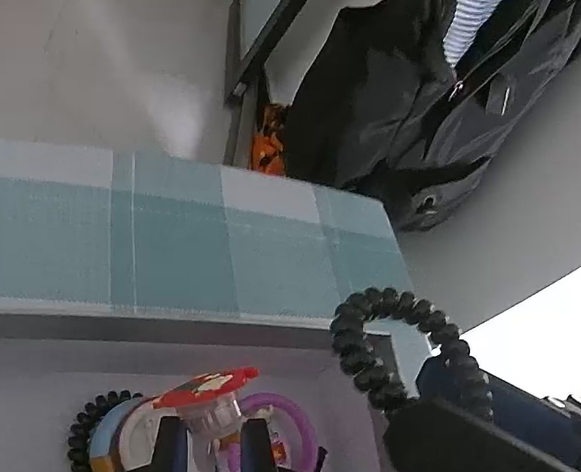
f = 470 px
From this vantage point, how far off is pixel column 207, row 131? 101.3 centimetres
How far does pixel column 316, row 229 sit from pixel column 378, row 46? 23.2 centimetres
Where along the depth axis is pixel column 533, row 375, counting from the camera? 70.8 centimetres
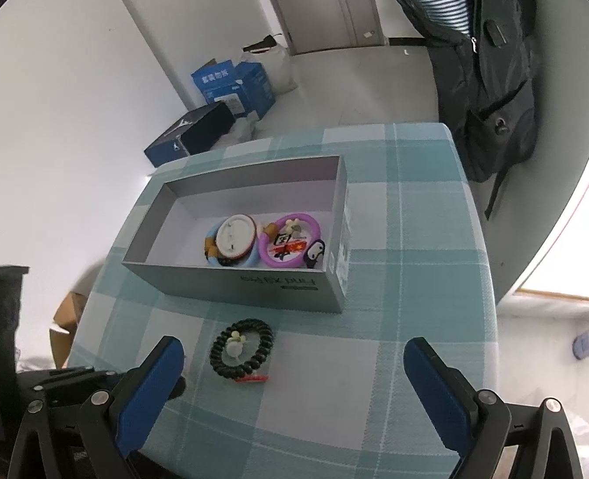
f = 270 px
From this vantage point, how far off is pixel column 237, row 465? 13.6 centimetres
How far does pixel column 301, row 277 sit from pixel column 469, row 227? 14.8 centimetres
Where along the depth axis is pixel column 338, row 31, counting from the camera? 179.6 centimetres
